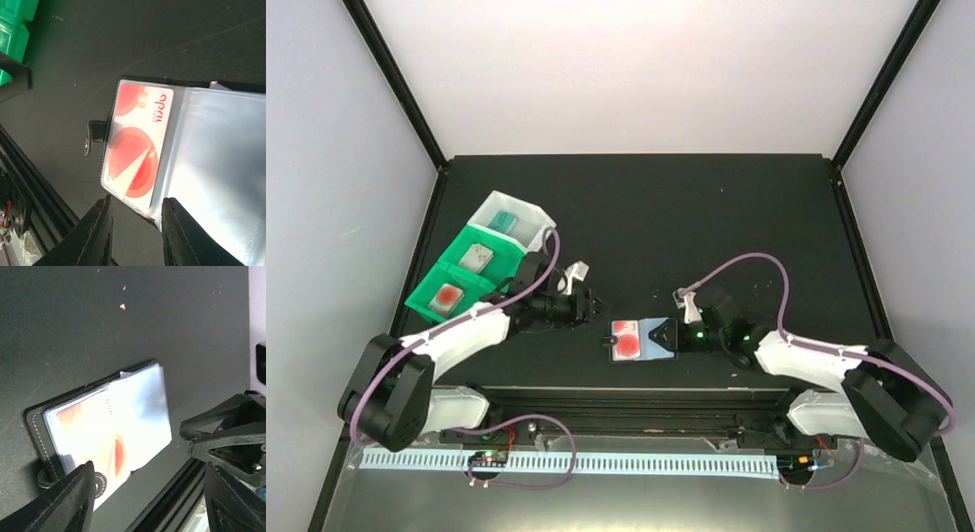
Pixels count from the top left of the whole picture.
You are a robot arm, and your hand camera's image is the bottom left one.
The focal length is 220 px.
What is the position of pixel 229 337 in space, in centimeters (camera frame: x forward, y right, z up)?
(45.1, 20.7, 13.2)

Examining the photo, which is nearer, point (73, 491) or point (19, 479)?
point (73, 491)

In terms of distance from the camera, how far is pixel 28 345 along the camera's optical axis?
0.147m

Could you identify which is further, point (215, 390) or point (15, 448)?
point (215, 390)

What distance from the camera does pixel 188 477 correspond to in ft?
1.120

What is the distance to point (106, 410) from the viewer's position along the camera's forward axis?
18.8 cm

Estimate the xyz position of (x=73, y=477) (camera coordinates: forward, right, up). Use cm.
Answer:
(7.8, -2.1, -2.8)

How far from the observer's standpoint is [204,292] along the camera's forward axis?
0.343m

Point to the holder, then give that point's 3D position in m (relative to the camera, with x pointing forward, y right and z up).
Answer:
(110, 424), at (0.192, -0.020, -0.022)

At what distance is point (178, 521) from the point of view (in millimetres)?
316

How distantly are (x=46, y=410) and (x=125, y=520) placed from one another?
0.150m

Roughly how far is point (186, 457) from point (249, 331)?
0.430 metres

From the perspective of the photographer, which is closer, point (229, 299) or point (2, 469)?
point (2, 469)

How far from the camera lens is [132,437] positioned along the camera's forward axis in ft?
0.706

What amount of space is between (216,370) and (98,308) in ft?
0.940

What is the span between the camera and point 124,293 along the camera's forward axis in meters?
0.210

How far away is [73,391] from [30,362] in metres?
0.038

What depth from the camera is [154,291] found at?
0.244 metres
